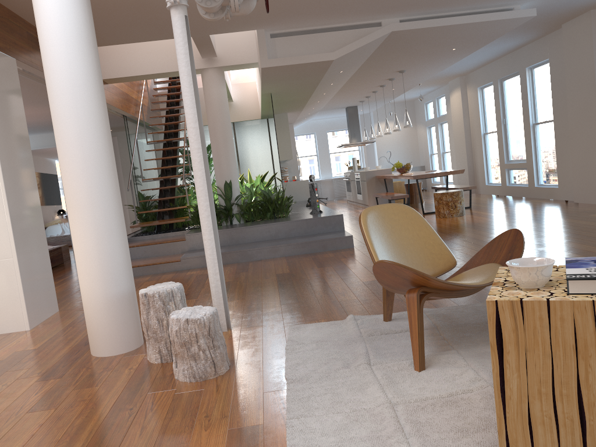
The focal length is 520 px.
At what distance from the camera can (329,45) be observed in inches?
247

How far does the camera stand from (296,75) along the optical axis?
6.90m

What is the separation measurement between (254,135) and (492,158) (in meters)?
5.22

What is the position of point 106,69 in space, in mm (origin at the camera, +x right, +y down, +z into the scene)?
(-2616, -2106, 7062)

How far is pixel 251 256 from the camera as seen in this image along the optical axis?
6.22 m

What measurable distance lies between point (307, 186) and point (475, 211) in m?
3.83

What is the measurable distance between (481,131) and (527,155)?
2.00 m

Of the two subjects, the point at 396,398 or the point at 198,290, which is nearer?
the point at 396,398

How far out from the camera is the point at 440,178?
46.9ft

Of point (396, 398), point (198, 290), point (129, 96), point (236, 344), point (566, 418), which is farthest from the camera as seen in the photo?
point (129, 96)

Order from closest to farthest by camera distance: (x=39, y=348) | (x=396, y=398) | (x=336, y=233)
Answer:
(x=396, y=398), (x=39, y=348), (x=336, y=233)

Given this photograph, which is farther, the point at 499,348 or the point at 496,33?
the point at 496,33

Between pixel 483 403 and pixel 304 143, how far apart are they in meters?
14.6

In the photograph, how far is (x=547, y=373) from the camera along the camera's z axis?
1.58 metres

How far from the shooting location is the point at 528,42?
881cm

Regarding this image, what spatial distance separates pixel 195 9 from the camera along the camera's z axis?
5.10 m

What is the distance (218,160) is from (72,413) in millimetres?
5210

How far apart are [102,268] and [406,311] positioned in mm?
1950

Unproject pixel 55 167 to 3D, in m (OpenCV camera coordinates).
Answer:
(-4.78, -1.09, 10.15)

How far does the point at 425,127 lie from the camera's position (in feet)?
49.0

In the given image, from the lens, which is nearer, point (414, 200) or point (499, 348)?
point (499, 348)

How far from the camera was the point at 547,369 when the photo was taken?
1.57 metres

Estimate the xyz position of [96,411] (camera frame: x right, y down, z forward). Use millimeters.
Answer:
(-941, 878, 2408)
